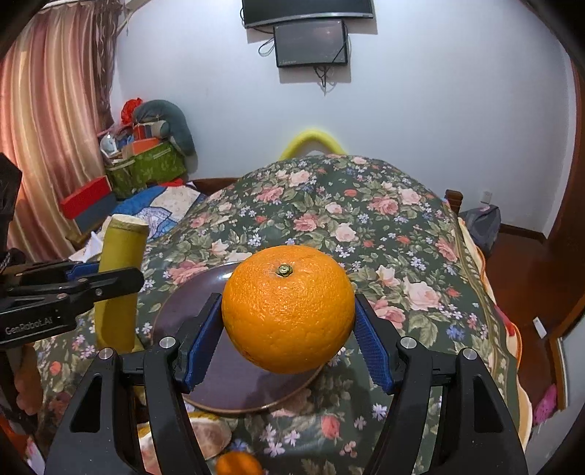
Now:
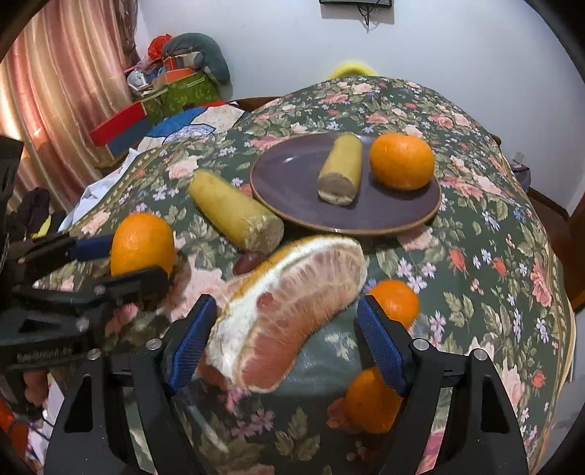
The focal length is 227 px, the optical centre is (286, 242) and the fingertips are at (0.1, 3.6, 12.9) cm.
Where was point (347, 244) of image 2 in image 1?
[203, 422]
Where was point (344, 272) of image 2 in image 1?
[204, 438]
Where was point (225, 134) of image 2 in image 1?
[148, 261]
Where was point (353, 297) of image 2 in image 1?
[214, 453]
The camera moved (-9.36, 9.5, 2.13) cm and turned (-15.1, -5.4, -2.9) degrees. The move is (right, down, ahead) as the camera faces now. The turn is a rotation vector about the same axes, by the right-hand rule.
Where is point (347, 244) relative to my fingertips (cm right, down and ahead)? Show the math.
Match in image 1: (203, 422)
Lens distortion: too large to triangulate
Estimated depth ~ 13.7 cm
Right of the camera = (x - centre x) * depth / focal length = (347 - 286) * 13.7 / 227 = 3.7 cm
Down from the camera = (y - centre y) * depth / focal length = (244 - 242) * 13.7 / 227 = 0.1 cm
From the fingertips = (right, down, depth) - fingertips = (3.7, 0.1, 13.7) - (0.1, 3.6, 12.9) = (3.6, -3.5, 0.8) cm
Would closing now pinch that exact spot? no
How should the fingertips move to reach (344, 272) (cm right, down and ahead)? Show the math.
Match in image 1: (204, 438)
Lens distortion: too large to triangulate
Estimated depth ~ 13.4 cm
Right of the camera ~ 3.6 cm
Down from the camera ~ 1.8 cm
From the fingertips = (right, down, depth) - fingertips = (3.6, 1.8, 13.4) - (0.1, 3.6, 12.9) = (3.5, -1.8, 0.5) cm
Would closing now pinch that exact spot? maybe
